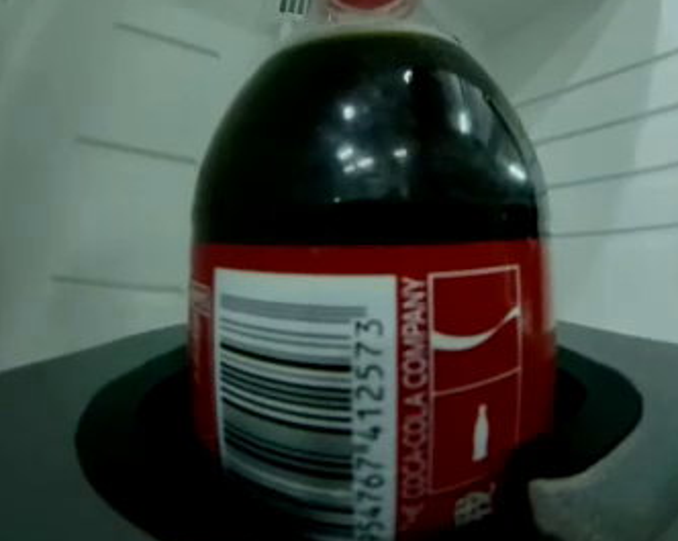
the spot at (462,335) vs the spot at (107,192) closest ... spot at (462,335)
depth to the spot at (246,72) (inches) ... 5.6
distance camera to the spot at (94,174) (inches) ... 4.7
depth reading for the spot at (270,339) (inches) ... 2.9
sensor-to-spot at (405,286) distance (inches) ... 2.7
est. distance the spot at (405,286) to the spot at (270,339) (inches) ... 1.3
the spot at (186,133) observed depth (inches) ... 5.3
